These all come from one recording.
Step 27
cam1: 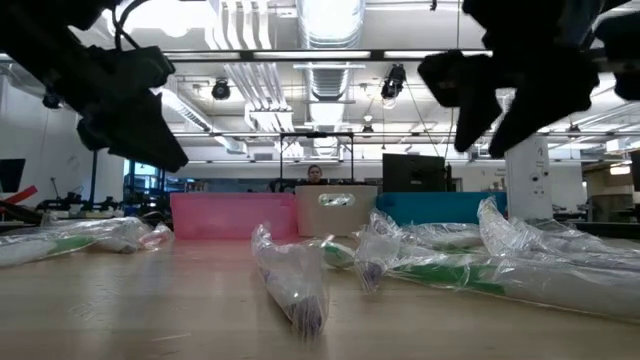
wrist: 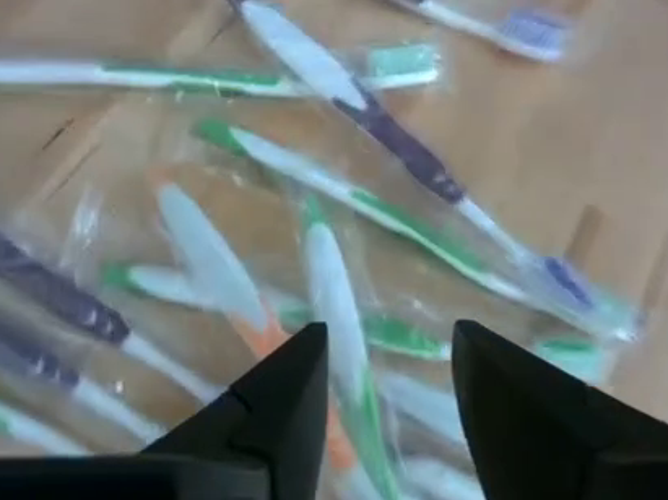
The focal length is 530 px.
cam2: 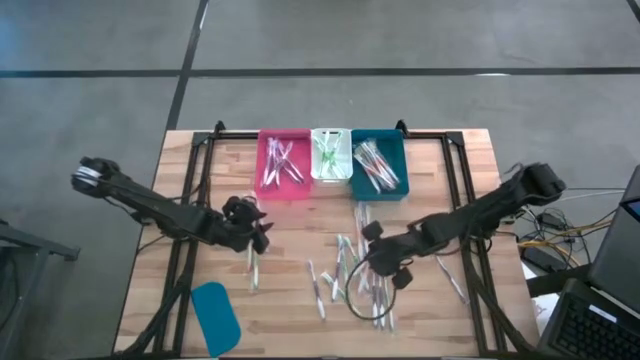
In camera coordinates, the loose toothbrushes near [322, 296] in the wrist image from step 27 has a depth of 7.3 in.
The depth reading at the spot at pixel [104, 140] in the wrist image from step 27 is 7.3 in.
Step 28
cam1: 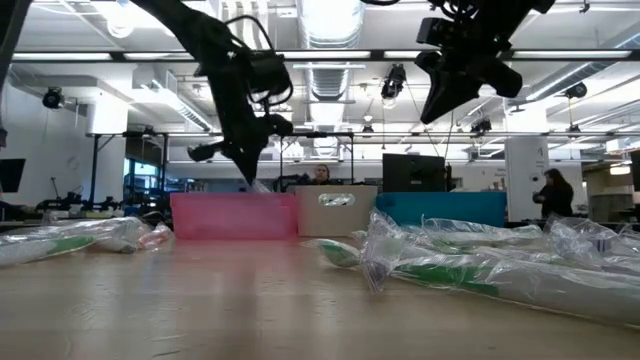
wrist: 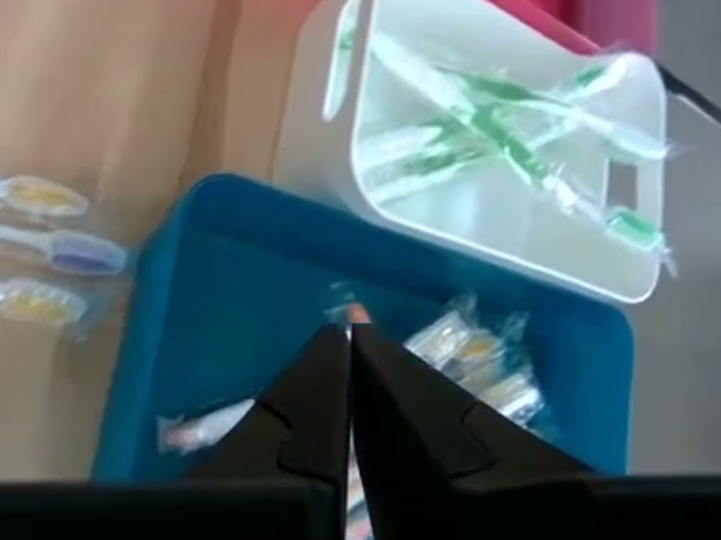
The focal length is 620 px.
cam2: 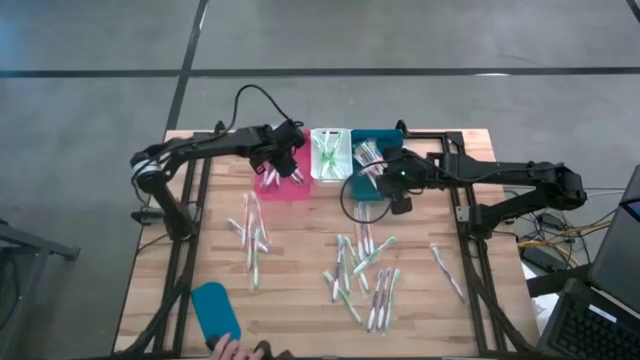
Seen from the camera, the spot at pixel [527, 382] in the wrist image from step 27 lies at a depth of 3.0 in.
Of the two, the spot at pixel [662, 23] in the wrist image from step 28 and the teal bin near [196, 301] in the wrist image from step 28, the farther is the spot at pixel [662, 23] in the wrist image from step 28.
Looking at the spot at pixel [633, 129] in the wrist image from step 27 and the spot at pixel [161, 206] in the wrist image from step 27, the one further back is the spot at pixel [633, 129] in the wrist image from step 27.
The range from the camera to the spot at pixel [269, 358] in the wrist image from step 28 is 11.3 in.
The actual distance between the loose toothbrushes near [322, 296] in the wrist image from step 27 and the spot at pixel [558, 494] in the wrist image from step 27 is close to 5.0 in.
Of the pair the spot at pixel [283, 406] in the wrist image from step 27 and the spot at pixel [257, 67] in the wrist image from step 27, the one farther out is the spot at pixel [257, 67] in the wrist image from step 27.
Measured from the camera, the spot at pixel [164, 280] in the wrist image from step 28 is 7.8 in away.
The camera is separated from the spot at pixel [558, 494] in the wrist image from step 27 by 2.5 in.
